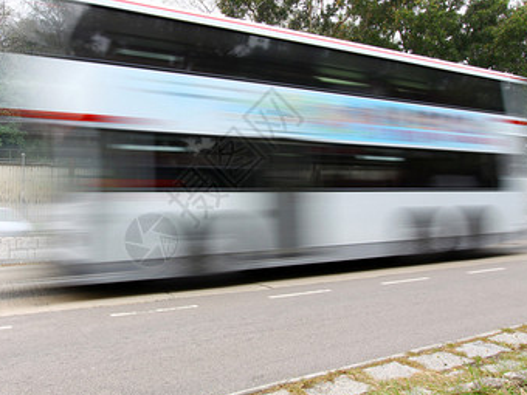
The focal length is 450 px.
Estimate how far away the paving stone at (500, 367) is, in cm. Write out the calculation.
Opposite edges: (481, 369), (519, 365)
Physical span ≈ 29.1 cm
Apparent span = √((519 - 481)² + (369 - 365)²) = 38 px
Depth = focal length · physical span / apparent span = 450 · 29.1 / 38 = 344.6 cm
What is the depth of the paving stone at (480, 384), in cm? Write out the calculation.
Opposite edges: (459, 388), (507, 380)
Physical span ≈ 32.3 cm
Apparent span = √((507 - 459)² + (388 - 380)²) = 49 px
Depth = focal length · physical span / apparent span = 450 · 32.3 / 49 = 296.6 cm
